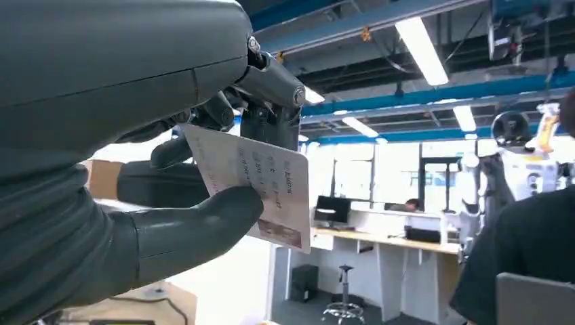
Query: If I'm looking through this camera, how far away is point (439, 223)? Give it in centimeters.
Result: The depth is 216.3 cm.
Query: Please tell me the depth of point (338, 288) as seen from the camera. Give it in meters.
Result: Looks like 2.531 m.
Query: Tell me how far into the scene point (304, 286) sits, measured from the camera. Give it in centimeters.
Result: The camera is 251.2 cm from point (304, 286).
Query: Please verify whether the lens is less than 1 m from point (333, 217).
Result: nope
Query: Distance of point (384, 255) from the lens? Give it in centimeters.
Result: The depth is 225.7 cm.
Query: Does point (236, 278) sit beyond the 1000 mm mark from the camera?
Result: nope
